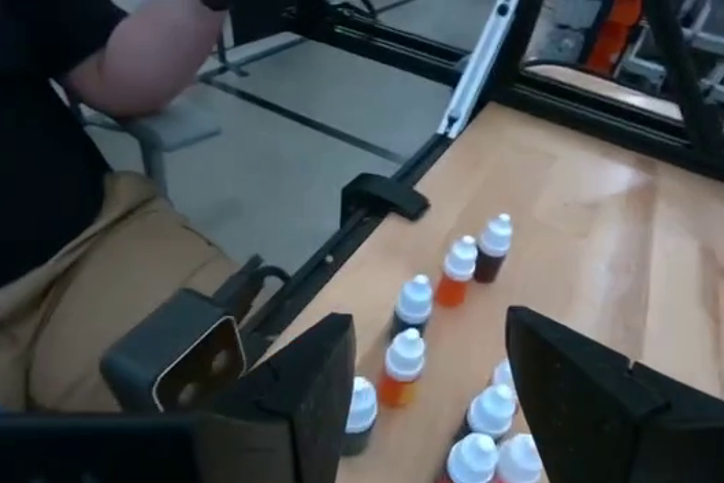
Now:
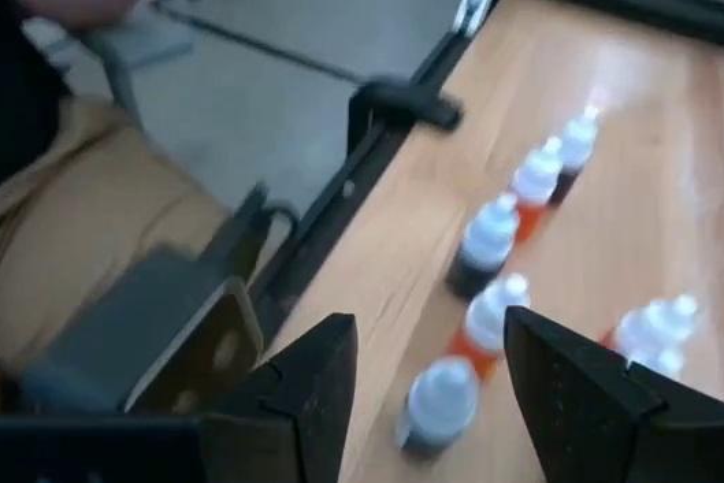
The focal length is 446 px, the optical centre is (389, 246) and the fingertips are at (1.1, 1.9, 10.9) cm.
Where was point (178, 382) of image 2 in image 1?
[179, 385]
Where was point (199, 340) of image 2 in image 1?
[203, 352]
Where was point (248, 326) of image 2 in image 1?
[236, 349]
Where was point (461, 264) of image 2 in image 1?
[397, 320]
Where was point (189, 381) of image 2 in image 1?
[188, 385]
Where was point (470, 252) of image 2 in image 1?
[402, 311]
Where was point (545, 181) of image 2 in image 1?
[467, 263]
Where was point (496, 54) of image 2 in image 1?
[468, 158]
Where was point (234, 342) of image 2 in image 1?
[226, 359]
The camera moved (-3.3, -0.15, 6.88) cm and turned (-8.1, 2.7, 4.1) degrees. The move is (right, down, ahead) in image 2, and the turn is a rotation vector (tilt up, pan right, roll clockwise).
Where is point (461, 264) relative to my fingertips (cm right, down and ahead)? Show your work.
Same point in image 1: (397, 320)
Lens distortion: small
With the camera's turn undone = (397, 320) rotated by (8.1, -2.7, -4.1) degrees = (379, 256)
Disparity in x = 379 - 461 = -82 px
Pixels from centre = 379 - 389 = -10 px
Depth = (focal length * move right - pixels from centre * move ahead) / disparity = (446 * (-3.3) - (-10) * 6.88) / (-82) = (-1471.8 - (-68.8)) / (-82) = -1403 / (-82) = 17.1 cm
Right of the camera = (x - centre x) * depth / focal length = (461 - 389) * 17.1 / 446 = 2.8 cm
Down from the camera = (y - centre y) * depth / focal length = (264 - 246) * 17.1 / 446 = 0.7 cm
From the fingertips = (right, down, depth) - fingertips = (2.8, 0.7, 17.1) - (1.1, 1.9, 10.9) = (1.7, -1.2, 6.2) cm
Between the fingers? no
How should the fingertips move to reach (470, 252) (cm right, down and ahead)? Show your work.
Same point in image 1: (402, 311)
Lens distortion: small
With the camera's turn undone = (402, 311) rotated by (8.1, -2.7, -4.1) degrees = (383, 247)
Disparity in x = 383 - 470 = -87 px
Pixels from centre = 383 - 389 = -6 px
Depth = (focal length * move right - pixels from centre * move ahead) / disparity = (446 * (-3.3) - (-6) * 6.88) / (-87) = (-1471.8 - (-41.28)) / (-87) = -1430.52 / (-87) = 16.4 cm
Right of the camera = (x - centre x) * depth / focal length = (470 - 389) * 16.4 / 446 = 3.0 cm
Down from the camera = (y - centre y) * depth / focal length = (252 - 246) * 16.4 / 446 = 0.2 cm
From the fingertips = (right, down, depth) - fingertips = (3.0, 0.2, 16.4) - (1.1, 1.9, 10.9) = (1.9, -1.7, 5.5) cm
Between the fingers? no
